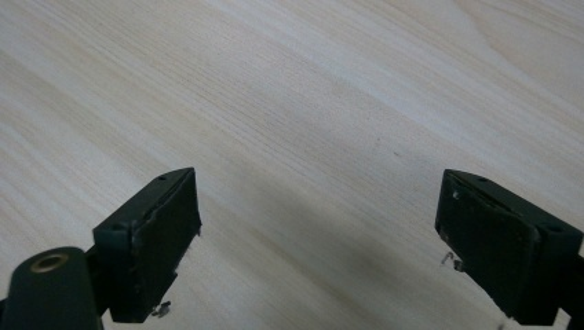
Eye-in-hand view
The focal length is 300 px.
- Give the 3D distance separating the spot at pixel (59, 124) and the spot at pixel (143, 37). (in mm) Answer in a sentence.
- It comes to 61 millimeters.
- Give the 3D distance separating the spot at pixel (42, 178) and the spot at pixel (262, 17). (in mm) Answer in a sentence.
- It comes to 134 millimeters.
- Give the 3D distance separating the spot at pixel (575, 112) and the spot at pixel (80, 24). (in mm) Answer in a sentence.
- It comes to 247 millimeters.
